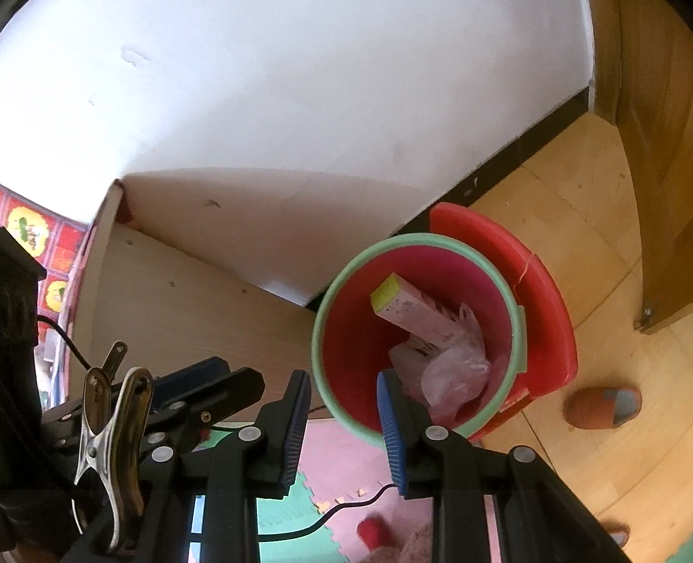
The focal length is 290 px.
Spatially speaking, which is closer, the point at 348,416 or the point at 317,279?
the point at 348,416

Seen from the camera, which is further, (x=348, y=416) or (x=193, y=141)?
(x=193, y=141)

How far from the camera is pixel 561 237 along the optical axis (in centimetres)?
63.5

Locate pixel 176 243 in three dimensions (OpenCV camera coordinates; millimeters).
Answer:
(-337, -81, 512)

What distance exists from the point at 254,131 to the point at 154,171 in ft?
0.594

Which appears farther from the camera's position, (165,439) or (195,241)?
(195,241)

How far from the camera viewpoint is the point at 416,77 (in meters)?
0.456

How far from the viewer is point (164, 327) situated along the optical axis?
1.197 feet

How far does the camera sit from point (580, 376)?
0.506 metres

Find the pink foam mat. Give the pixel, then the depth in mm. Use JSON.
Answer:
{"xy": [345, 460], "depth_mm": 735}

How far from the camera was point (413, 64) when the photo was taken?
43.1 centimetres

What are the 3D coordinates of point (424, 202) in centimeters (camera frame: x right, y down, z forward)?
(20.8, -21.3, 74.6)

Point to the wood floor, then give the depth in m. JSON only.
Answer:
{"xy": [584, 221], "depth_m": 0.609}

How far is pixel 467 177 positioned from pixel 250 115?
58.3 cm

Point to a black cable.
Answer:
[334, 510]

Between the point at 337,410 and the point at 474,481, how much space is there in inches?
9.86

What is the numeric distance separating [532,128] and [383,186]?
53.8 cm

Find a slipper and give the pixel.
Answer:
[601, 407]

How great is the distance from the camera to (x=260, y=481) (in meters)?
0.061

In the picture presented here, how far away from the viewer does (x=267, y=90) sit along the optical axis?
0.381 meters

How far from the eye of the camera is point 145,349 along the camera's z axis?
1.021ft
